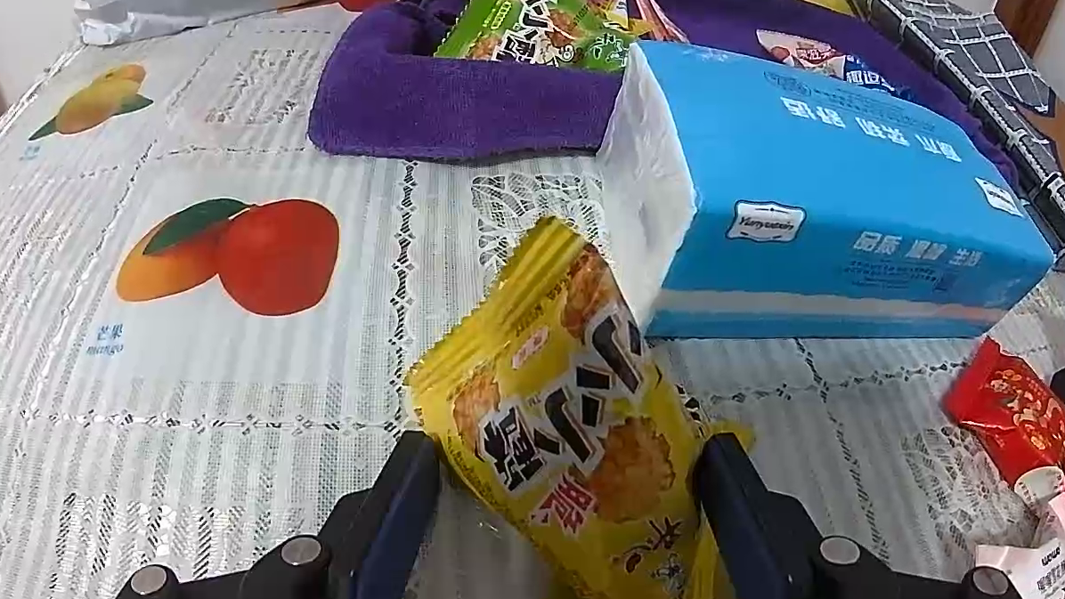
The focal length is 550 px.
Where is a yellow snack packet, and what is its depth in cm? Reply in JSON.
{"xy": [548, 403], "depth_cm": 9.6}
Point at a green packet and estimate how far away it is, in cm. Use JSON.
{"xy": [524, 13], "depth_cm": 18.8}
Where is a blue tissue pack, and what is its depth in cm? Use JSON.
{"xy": [771, 198], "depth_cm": 12.0}
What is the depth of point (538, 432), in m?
0.096
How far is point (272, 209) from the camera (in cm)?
17.0
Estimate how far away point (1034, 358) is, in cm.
18.4
